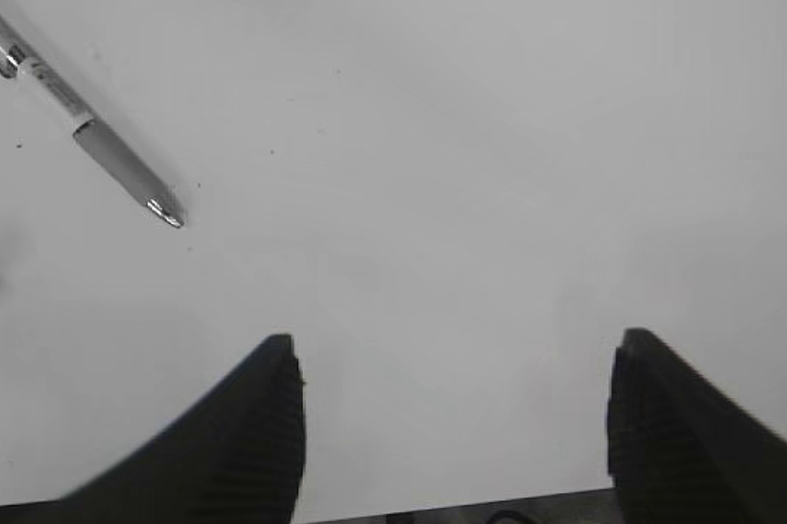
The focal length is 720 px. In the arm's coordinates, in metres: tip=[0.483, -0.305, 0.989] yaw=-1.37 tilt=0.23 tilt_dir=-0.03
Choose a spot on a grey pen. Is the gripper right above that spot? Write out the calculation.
Grey pen: pixel (13, 60)
Going straight down, the gripper lands at: (420, 168)
Gap right in the picture ≈ -0.162 m
Gap up in the picture ≈ 0.046 m
Picture right, in the arm's axes = (cos(yaw), sin(yaw)) = (cos(-1.37), sin(-1.37)) = (0.199, -0.980)
Picture up, in the arm's axes = (-sin(yaw), cos(yaw)) = (0.980, 0.199)
Move = gap right · picture right + gap up · picture up = -0.162 · (0.199, -0.980) + 0.046 · (0.980, 0.199) = (0.013, 0.168) m
New position = tip + move = (0.483, -0.305) + (0.013, 0.168) = (0.496, -0.137) m
Length of the move = √(0.013² + 0.168²) = 0.169 m
Lined up (within 0.02 m)? 0.169 ≥ 0.02, so no
